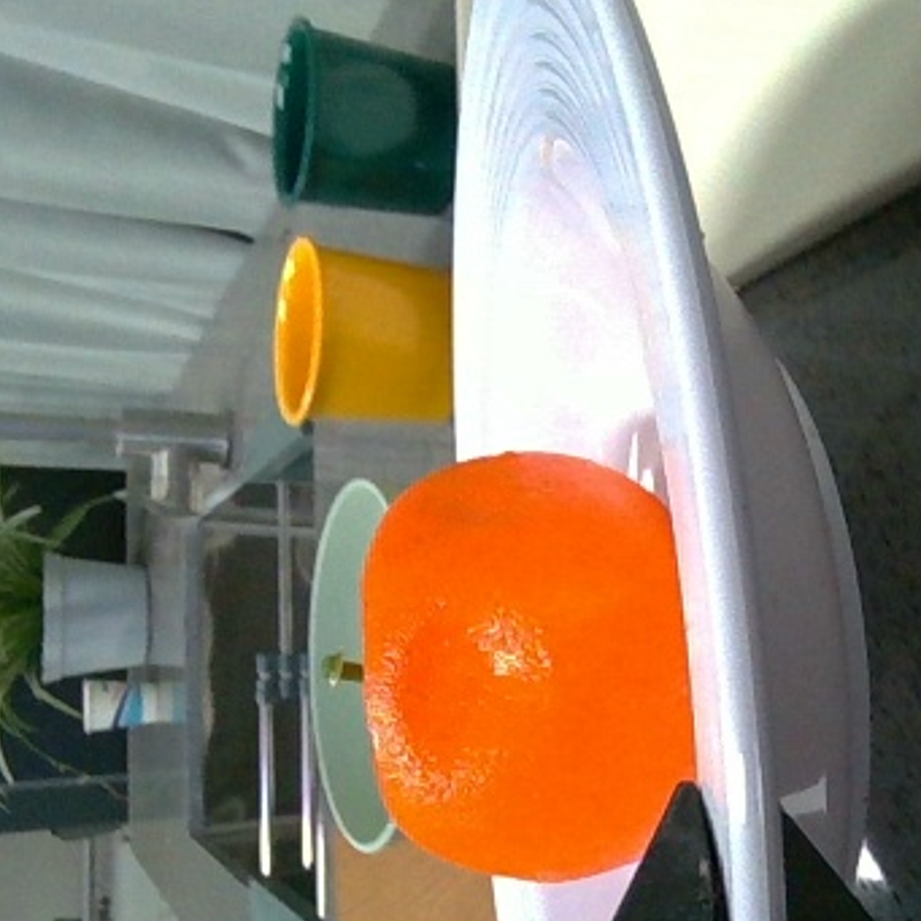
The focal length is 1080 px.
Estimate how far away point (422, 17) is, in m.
0.520
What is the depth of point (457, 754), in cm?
15.0
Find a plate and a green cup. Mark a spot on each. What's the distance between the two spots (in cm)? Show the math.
Plate: pixel (606, 349), depth ≈ 21.3 cm
Green cup: pixel (365, 114), depth ≈ 43.7 cm
Gap in the image plane ≈ 17.3 cm
Depth gap = 43.7 - 21.3 = 22.4 cm
Distance = √(gap in the image plane² + depth gap²) = √(17.3² + 22.4²) = 28.3 cm
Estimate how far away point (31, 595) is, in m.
1.461
